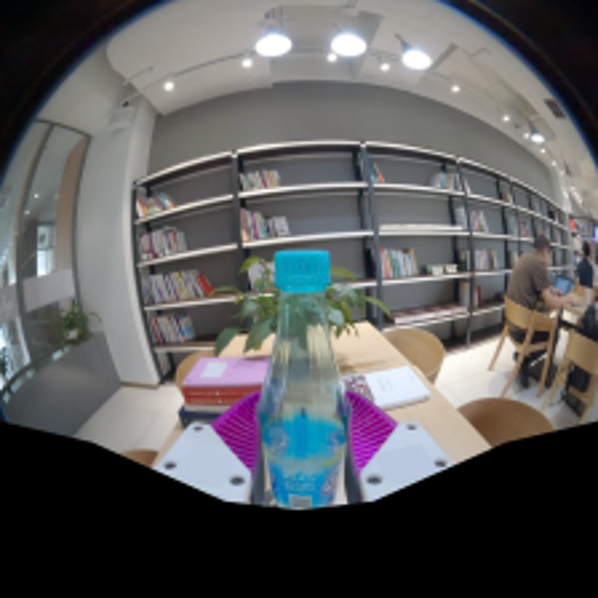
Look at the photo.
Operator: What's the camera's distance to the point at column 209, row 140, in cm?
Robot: That's 183 cm.
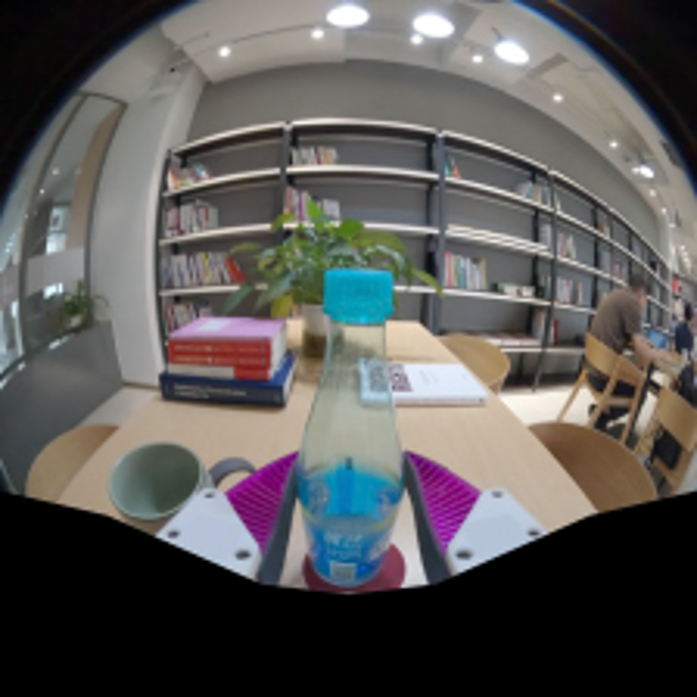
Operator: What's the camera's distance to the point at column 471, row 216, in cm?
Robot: That's 185 cm.
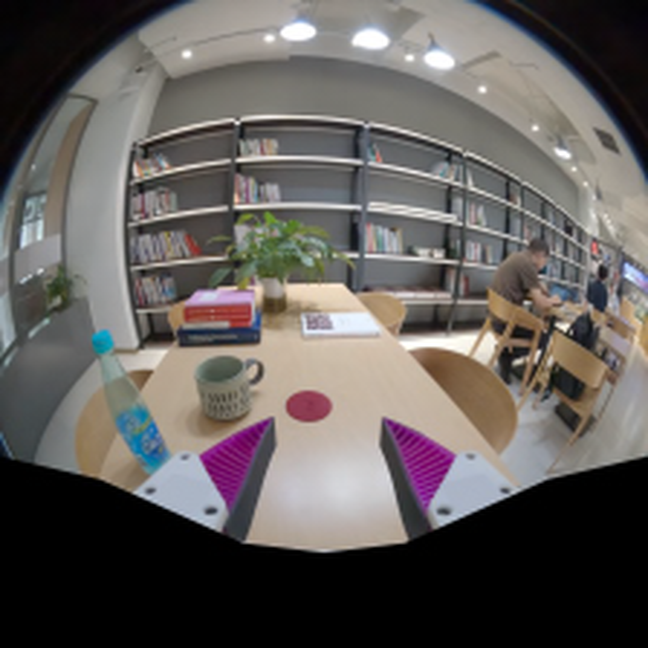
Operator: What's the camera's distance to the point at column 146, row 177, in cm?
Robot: That's 148 cm.
